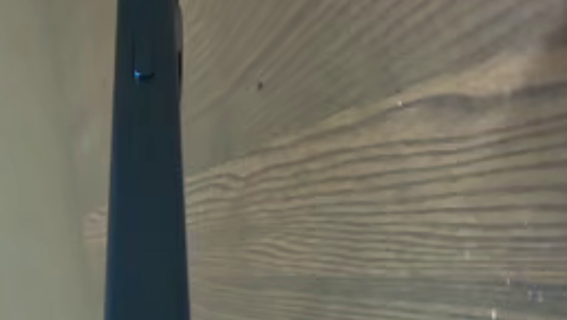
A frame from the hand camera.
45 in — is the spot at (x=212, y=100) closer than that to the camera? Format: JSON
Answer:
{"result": true}
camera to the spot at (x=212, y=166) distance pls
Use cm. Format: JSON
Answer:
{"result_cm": 47.4}
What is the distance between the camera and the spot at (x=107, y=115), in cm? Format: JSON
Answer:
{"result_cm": 71.2}
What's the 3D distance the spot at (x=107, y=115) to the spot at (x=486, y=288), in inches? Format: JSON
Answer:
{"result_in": 20.6}
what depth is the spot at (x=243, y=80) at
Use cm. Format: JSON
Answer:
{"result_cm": 42.1}
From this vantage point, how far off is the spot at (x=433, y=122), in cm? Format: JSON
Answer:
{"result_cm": 28.0}
